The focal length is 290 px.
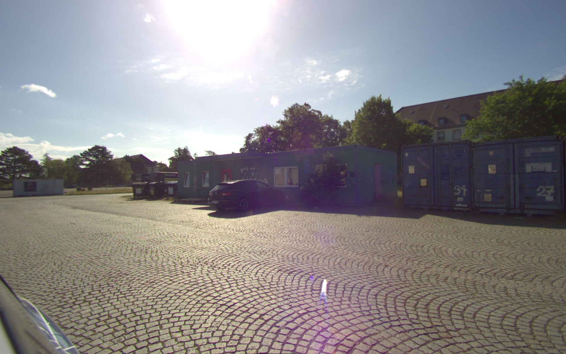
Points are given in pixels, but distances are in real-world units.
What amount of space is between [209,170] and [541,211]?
719 inches

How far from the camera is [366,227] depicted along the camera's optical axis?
8.99m

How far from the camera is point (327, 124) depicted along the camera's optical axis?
73.9 m

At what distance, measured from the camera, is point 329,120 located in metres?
76.7

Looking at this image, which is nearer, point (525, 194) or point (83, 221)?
point (525, 194)

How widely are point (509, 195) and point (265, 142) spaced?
36975mm

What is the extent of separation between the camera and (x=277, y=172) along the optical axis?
1764 centimetres

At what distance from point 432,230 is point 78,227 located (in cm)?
1178

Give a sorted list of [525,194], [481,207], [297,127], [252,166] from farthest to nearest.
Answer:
[297,127]
[252,166]
[481,207]
[525,194]

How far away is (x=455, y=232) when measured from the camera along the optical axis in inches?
309

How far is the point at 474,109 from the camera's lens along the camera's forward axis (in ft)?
205

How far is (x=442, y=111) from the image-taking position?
222ft

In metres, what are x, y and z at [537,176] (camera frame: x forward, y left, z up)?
(9.71, -8.54, -0.02)

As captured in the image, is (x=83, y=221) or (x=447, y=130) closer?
(x=83, y=221)

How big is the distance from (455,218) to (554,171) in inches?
126

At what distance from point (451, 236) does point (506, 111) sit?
23.2 metres

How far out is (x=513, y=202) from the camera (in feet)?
33.1

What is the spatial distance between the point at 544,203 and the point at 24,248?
49.0 feet

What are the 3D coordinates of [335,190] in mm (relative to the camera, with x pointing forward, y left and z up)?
(14749, -2856, -723)

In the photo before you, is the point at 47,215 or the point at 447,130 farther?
the point at 447,130

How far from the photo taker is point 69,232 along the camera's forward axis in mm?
9258

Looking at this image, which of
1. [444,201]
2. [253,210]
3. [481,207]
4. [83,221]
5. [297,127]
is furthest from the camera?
[297,127]

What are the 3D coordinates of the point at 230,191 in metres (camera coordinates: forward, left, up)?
(13.38, 2.19, -0.69)
